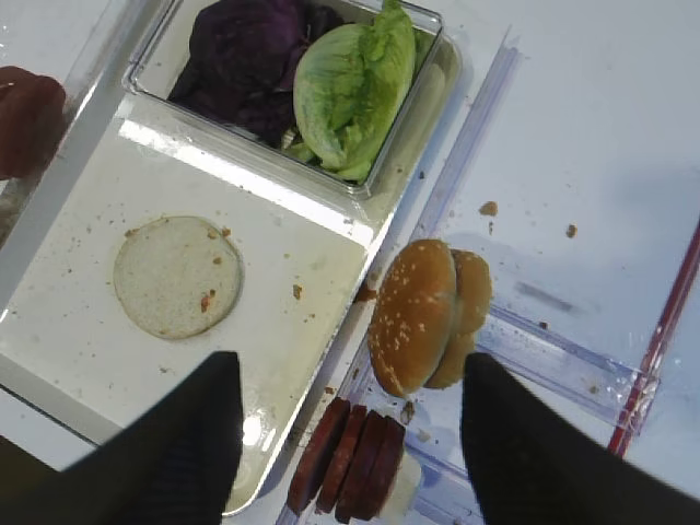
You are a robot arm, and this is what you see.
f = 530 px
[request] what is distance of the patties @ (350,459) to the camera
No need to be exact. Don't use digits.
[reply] Three hundred eight millimetres.
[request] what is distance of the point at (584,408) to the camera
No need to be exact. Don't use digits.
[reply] Three hundred fifty-two millimetres.
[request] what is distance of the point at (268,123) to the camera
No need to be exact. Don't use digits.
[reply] Three hundred ninety-eight millimetres.
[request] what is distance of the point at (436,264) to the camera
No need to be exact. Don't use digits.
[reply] Two hundred eighty-seven millimetres.
